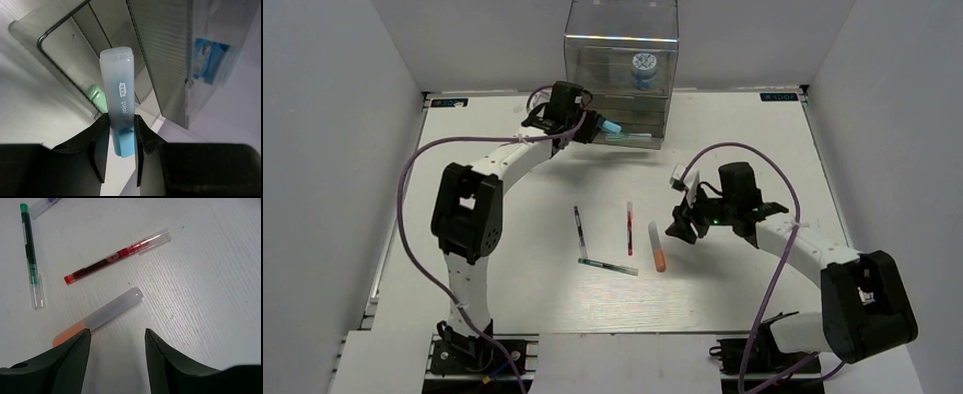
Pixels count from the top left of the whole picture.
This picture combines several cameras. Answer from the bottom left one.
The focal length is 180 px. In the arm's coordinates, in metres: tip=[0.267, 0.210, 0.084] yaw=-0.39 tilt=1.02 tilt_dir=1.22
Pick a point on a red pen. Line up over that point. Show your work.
Red pen: at (115, 257)
Going straight down, the gripper lands at: (124, 334)
Offset right in the image: about -0.010 m
Offset up in the image: about 0.092 m
Image right, in the arm's axes = (cos(yaw), sin(yaw)) = (cos(-0.39), sin(-0.39)) = (0.925, -0.380)
Image up, in the arm's axes = (-sin(yaw), cos(yaw)) = (0.380, 0.925)
Move = offset right * image right + offset up * image up = -0.010 * (0.925, -0.380) + 0.092 * (0.380, 0.925) = (0.026, 0.089) m
New position = tip + move = (0.267, 0.210) + (0.026, 0.089) = (0.293, 0.299) m
Distance to move = sqrt(0.026^2 + 0.089^2) = 0.093 m
Lined up already (within 0.02 m)? 0.093 >= 0.02, so no
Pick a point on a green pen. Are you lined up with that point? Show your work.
Green pen: at (31, 254)
Going straight down, the gripper lands at: (124, 334)
Offset right in the image: about -0.119 m
Offset up in the image: about 0.101 m
Image right, in the arm's axes = (cos(yaw), sin(yaw)) = (cos(-0.39), sin(-0.39)) = (0.925, -0.380)
Image up, in the arm's axes = (-sin(yaw), cos(yaw)) = (0.380, 0.925)
Move = offset right * image right + offset up * image up = -0.119 * (0.925, -0.380) + 0.101 * (0.380, 0.925) = (-0.072, 0.139) m
New position = tip + move = (0.267, 0.210) + (-0.072, 0.139) = (0.195, 0.349) m
Distance to move = sqrt((-0.072)^2 + 0.139^2) = 0.157 m
Lined up (within 0.02 m)? 0.157 >= 0.02, so no
